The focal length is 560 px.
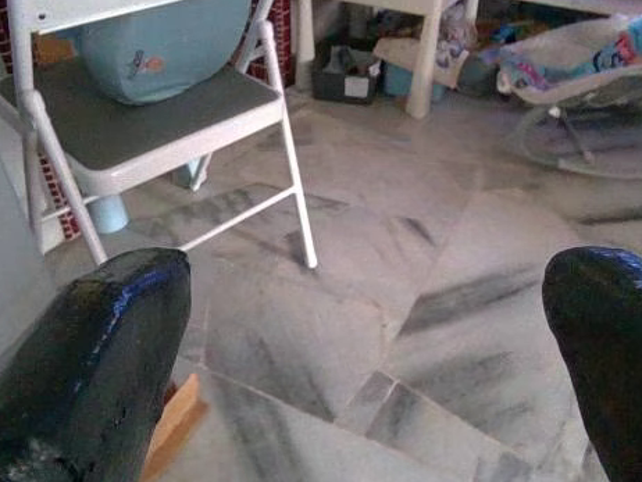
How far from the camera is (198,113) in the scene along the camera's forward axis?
91.3 cm

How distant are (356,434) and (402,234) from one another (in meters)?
0.523

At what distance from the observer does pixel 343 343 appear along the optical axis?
1051 millimetres

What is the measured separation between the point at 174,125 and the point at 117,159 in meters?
0.115

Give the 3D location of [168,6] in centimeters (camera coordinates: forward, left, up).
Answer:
(78.9, 21.5, 33.2)

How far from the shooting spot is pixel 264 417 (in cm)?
93.6

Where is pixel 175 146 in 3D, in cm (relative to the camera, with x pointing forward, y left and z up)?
(85.4, 22.1, 14.4)

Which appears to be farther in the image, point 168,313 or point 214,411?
point 214,411

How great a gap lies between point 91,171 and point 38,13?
21.7 centimetres

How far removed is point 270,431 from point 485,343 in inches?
16.94

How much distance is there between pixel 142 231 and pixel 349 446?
0.710m

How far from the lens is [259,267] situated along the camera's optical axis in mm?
1210

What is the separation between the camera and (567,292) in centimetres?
9.3

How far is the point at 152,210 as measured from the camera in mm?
1371

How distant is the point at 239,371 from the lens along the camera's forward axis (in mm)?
1005

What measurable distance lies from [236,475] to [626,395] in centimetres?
87.4

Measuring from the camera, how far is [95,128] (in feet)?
2.818

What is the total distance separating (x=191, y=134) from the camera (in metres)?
0.870

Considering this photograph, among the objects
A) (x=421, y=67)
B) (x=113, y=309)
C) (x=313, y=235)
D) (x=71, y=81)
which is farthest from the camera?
(x=421, y=67)

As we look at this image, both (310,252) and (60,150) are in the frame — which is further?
(310,252)

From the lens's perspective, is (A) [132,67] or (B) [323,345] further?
(B) [323,345]

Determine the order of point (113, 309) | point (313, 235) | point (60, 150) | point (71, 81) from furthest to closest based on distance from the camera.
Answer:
point (313, 235)
point (71, 81)
point (60, 150)
point (113, 309)

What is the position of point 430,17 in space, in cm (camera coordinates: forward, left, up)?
(156.9, -30.7, 63.0)
